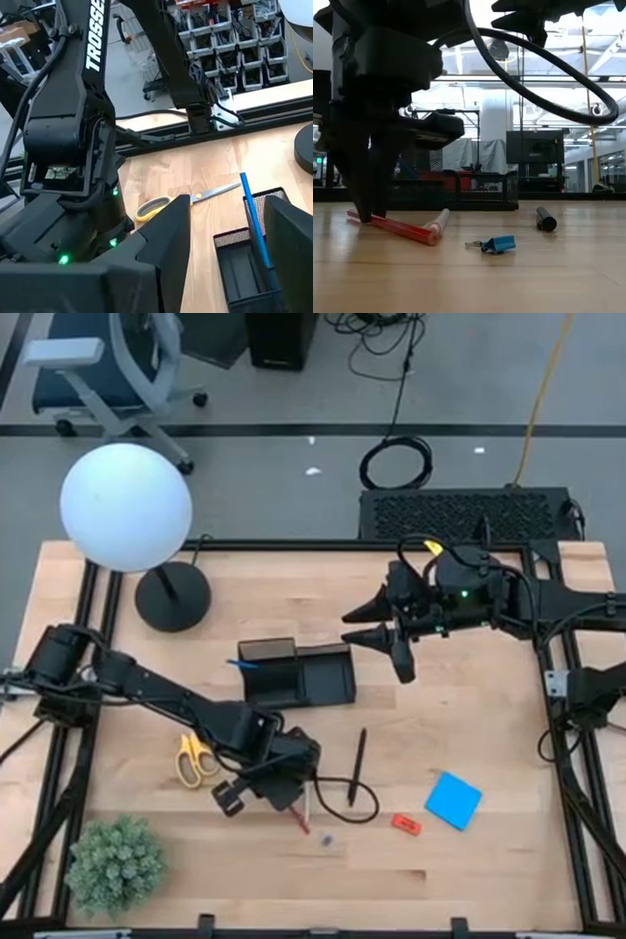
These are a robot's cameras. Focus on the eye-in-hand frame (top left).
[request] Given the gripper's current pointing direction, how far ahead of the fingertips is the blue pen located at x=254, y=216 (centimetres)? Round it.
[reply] 20
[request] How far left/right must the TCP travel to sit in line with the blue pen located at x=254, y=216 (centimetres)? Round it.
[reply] 6 to the right
